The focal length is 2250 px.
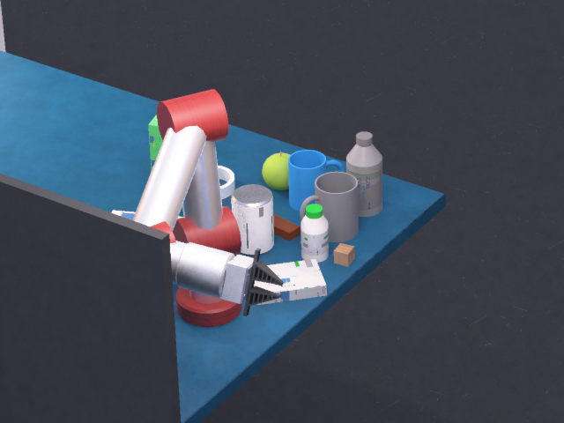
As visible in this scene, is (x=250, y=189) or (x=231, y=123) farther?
(x=231, y=123)

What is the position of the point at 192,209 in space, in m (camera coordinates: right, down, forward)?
(-0.150, -0.004, 3.782)

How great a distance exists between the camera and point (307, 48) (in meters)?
6.628

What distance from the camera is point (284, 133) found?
20.366 ft

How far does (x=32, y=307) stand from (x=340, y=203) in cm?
65.6

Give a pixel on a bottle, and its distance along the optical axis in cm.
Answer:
(315,234), 400.0 cm

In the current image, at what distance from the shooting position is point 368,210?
415.0 cm

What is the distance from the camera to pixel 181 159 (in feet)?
12.039

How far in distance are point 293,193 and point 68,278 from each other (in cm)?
70.4

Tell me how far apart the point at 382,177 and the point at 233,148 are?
0.370 m

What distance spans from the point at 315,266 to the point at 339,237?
121 mm

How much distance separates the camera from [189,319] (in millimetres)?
3870

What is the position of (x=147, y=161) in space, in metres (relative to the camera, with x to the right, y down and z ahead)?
(-0.259, -0.096, 4.344)

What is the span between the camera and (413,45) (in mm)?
6626

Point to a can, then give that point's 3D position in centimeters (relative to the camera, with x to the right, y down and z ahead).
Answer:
(254, 218), at (-4.9, 1.2, 400.9)

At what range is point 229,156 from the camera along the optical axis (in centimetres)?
435.4

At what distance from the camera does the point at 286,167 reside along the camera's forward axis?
13.790 feet

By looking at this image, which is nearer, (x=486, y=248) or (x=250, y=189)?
(x=250, y=189)

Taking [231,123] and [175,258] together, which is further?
[231,123]
